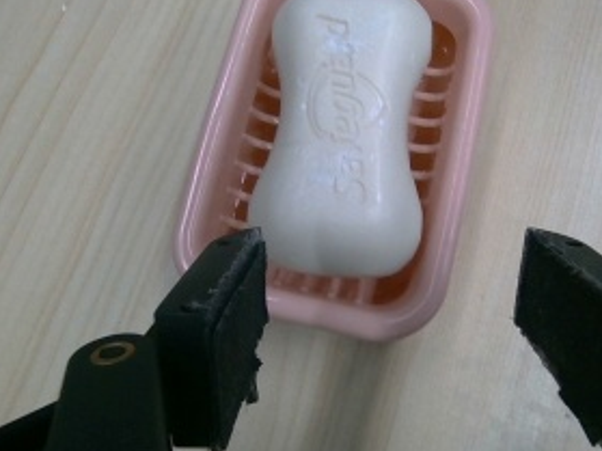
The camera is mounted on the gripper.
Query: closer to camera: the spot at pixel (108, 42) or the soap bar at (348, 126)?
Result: The soap bar at (348, 126)
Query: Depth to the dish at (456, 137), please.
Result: Around 14.2 cm
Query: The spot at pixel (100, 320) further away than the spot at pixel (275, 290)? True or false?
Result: True
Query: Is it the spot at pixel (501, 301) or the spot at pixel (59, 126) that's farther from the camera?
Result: The spot at pixel (59, 126)
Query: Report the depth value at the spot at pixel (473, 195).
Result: Around 16.8 cm
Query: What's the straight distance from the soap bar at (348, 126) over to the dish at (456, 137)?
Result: Around 3.8 cm
